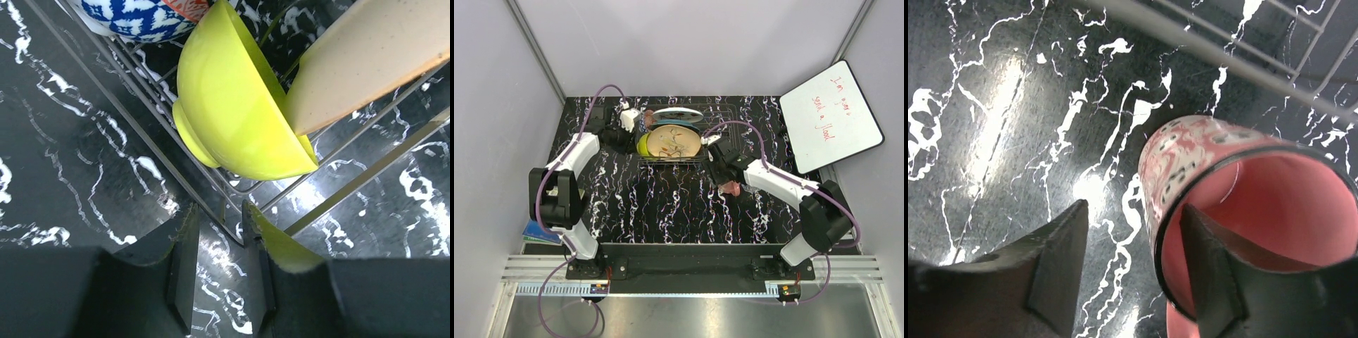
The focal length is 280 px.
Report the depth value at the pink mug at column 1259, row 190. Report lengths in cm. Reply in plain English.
Looking through the camera, the pink mug at column 1259, row 190 is about 18.4 centimetres away.
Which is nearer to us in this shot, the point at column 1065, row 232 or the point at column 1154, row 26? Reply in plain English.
Of the point at column 1065, row 232 and the point at column 1154, row 26, nearest the camera position is the point at column 1065, row 232.
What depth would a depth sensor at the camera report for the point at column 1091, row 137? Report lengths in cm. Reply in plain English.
Measured from the camera, the point at column 1091, row 137 is 21.1 centimetres away.
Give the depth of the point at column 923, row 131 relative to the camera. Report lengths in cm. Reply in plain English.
The camera is separated from the point at column 923, row 131 by 20.2 centimetres.
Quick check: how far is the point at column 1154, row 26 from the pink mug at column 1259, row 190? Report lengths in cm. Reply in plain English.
The point at column 1154, row 26 and the pink mug at column 1259, row 190 are 13.4 centimetres apart.
